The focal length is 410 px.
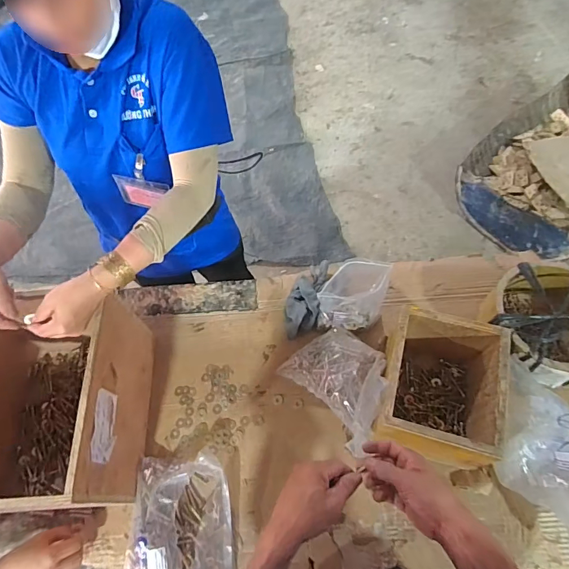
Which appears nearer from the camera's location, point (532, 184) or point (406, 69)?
point (532, 184)

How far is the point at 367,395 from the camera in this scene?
65.5cm

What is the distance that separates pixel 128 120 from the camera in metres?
0.68

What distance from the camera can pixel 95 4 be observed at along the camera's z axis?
0.55m

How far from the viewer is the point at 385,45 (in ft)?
7.59

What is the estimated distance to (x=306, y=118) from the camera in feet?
6.75

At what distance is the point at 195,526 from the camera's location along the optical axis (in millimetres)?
697

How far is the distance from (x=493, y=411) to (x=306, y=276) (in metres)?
0.45

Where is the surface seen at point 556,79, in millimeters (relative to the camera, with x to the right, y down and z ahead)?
(1377, -1036, 2077)

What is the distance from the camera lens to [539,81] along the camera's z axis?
2.14 metres

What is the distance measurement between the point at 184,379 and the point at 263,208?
1.20 m

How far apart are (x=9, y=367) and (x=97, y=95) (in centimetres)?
54.2

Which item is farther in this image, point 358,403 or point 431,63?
point 431,63

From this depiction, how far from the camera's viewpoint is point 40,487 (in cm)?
74.0

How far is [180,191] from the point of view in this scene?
0.66 meters

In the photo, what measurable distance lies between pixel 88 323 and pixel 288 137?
1.71 m

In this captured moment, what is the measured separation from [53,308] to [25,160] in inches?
13.23

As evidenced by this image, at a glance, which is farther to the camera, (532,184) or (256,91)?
(256,91)

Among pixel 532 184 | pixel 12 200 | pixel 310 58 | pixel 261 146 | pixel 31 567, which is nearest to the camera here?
pixel 31 567

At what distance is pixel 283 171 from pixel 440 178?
30.19 inches

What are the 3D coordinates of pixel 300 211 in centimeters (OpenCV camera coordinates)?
(7.2, -33.1, 188.2)

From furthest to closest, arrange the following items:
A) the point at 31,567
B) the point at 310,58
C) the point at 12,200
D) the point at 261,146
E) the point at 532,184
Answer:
the point at 310,58, the point at 261,146, the point at 532,184, the point at 12,200, the point at 31,567

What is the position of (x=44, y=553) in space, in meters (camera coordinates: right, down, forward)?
(-0.362, 0.407, 0.625)
